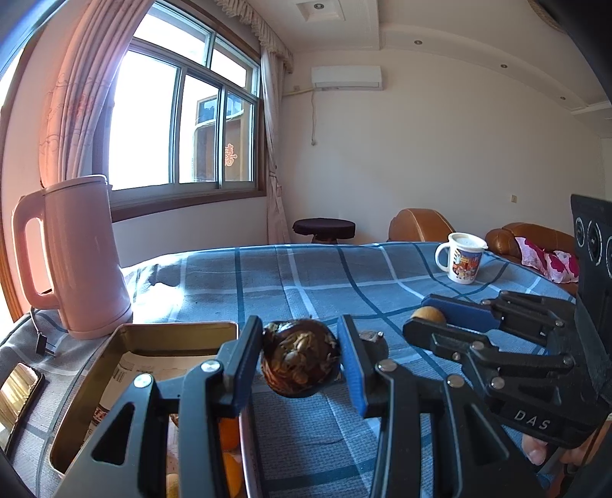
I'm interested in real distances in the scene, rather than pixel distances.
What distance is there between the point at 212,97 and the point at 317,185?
146.5 cm

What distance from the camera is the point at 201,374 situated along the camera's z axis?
7.0 centimetres

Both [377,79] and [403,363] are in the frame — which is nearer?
[403,363]

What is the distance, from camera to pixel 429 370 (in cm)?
21.2

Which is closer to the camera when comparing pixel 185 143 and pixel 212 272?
pixel 212 272

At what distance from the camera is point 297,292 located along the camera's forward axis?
386mm

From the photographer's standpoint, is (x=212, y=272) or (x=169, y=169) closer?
(x=212, y=272)

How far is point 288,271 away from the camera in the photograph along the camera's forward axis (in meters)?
0.43

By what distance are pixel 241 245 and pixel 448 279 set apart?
182.5cm

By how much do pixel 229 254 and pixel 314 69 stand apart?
2.64 metres

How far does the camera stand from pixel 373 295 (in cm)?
39.4

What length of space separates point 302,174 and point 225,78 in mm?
1363

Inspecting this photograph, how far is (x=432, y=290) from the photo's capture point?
408 mm

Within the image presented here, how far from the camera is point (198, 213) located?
1.46 metres

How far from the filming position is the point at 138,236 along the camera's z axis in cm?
99.3

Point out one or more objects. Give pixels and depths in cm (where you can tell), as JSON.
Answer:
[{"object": "pink kettle", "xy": [80, 257]}, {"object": "printed mug", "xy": [463, 264], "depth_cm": 42.0}, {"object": "open tin", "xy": [111, 367], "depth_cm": 16.7}]

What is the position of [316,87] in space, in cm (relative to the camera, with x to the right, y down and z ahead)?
(19.8, -196.9, 209.4)

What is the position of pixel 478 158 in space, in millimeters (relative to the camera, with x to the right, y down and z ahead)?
(2005, -1165, 1852)
